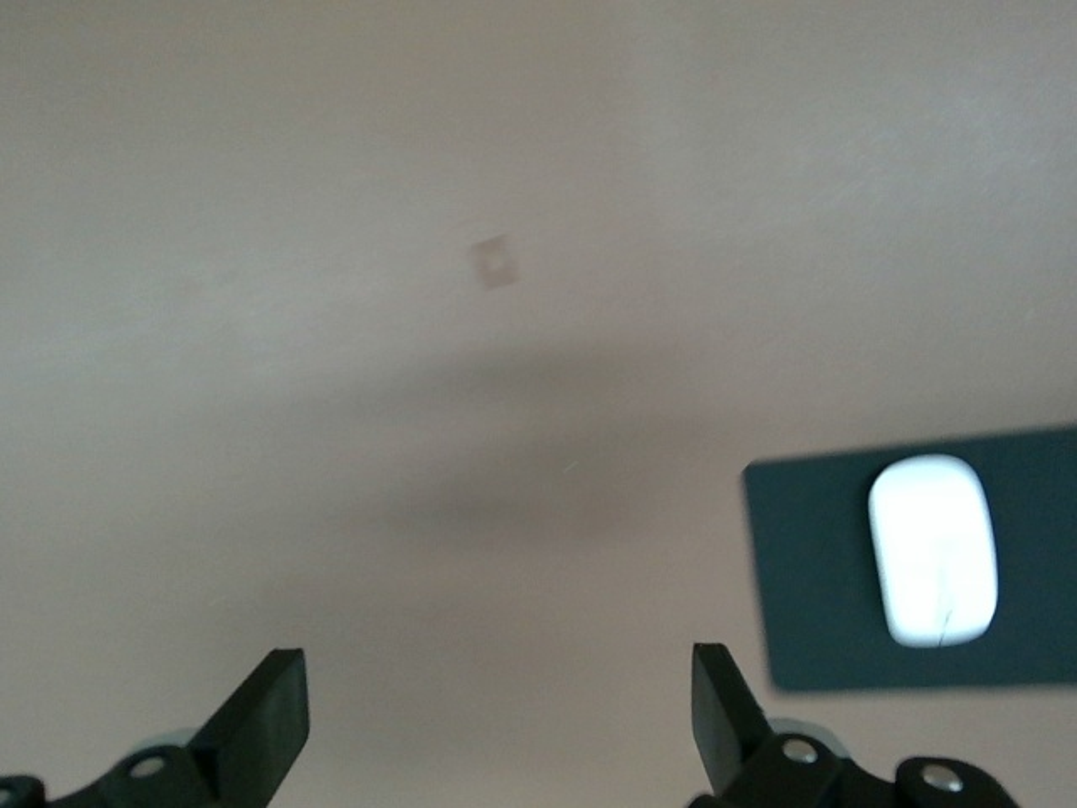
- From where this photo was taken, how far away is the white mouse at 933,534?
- The white mouse at 933,534 sits about 35.7 cm away.
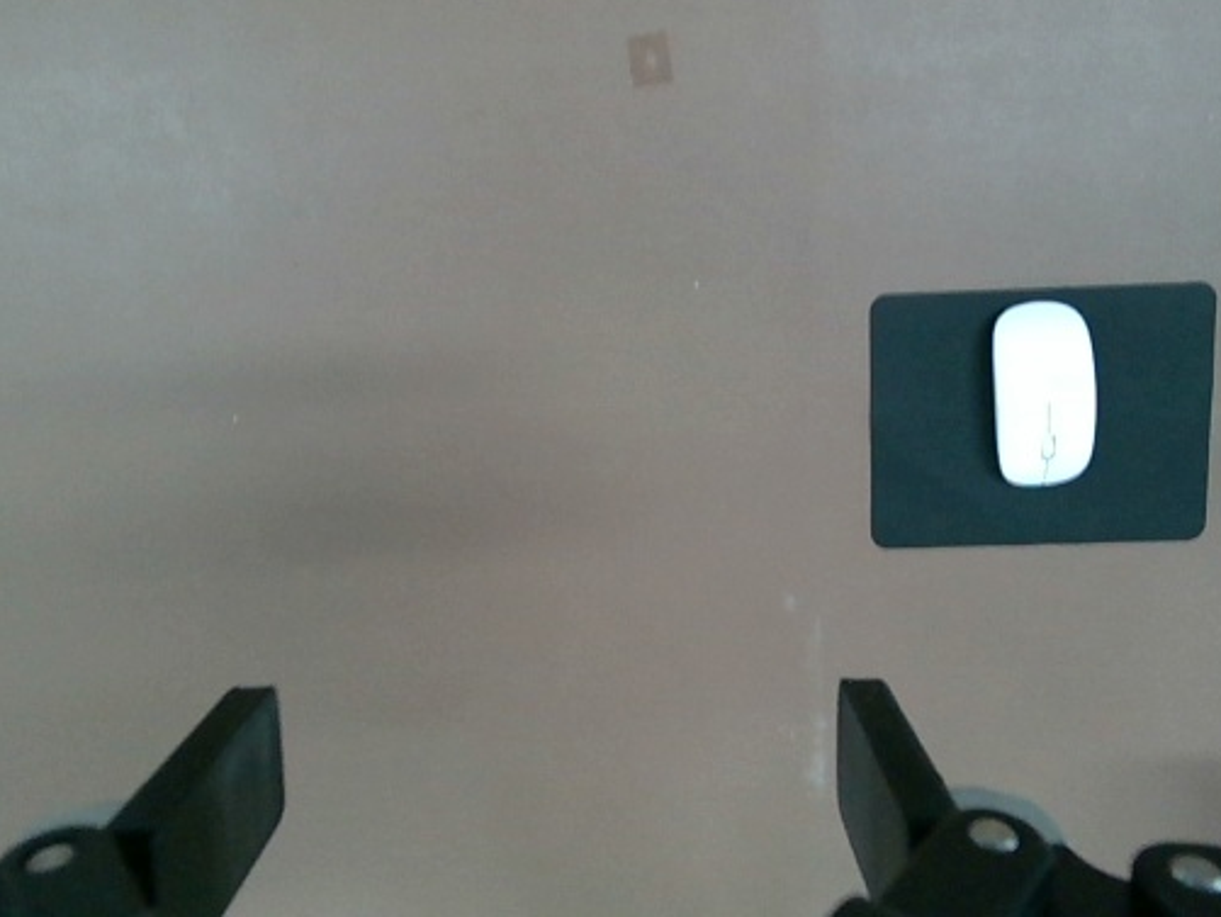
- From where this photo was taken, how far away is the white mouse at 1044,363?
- The white mouse at 1044,363 sits about 55.0 cm away.
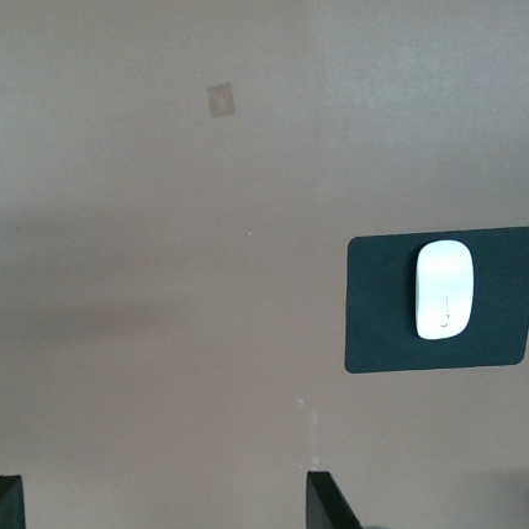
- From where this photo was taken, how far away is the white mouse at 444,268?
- The white mouse at 444,268 sits about 49.6 cm away.
